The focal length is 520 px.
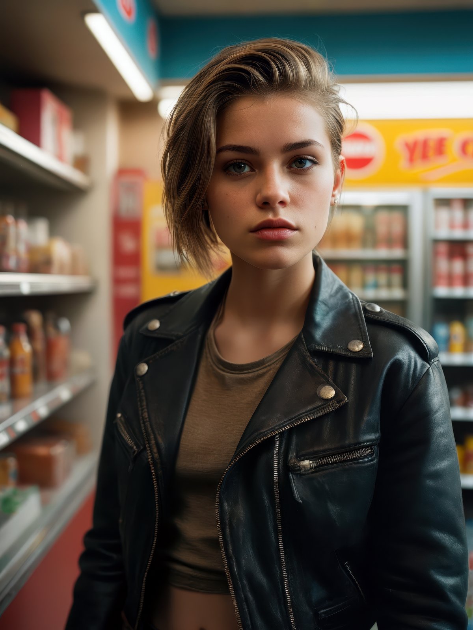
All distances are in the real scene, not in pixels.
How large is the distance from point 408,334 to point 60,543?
198 centimetres

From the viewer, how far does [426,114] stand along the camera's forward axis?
390cm

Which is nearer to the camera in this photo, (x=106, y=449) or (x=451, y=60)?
(x=106, y=449)

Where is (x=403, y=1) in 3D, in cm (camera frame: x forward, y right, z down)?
(347, 111, -209)

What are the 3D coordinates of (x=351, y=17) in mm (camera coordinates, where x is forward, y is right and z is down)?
(3637, 804, -2077)

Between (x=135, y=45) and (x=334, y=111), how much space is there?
2.30 metres

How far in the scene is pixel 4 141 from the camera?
6.39ft

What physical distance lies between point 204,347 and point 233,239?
11.1 inches

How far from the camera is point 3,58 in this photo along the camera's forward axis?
279cm

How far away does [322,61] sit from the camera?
1.02 metres

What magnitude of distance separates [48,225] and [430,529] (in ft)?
10.5

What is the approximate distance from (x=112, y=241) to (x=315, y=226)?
116 inches

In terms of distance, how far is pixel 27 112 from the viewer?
8.51 ft

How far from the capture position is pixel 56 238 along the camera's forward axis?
10.5 feet

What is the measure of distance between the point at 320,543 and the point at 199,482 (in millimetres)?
242

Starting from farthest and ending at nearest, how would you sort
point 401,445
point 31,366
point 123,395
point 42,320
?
point 42,320 > point 31,366 > point 123,395 > point 401,445

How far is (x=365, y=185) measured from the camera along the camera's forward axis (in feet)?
12.2

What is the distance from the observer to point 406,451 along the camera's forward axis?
0.86 meters

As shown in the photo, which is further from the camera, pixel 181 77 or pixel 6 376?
pixel 181 77

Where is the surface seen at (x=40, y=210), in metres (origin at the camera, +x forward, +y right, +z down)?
(3.43, -1.29, -0.69)

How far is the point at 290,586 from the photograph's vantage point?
0.88 meters

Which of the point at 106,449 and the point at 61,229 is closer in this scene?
the point at 106,449

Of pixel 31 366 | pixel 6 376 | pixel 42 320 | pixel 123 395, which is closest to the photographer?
pixel 123 395
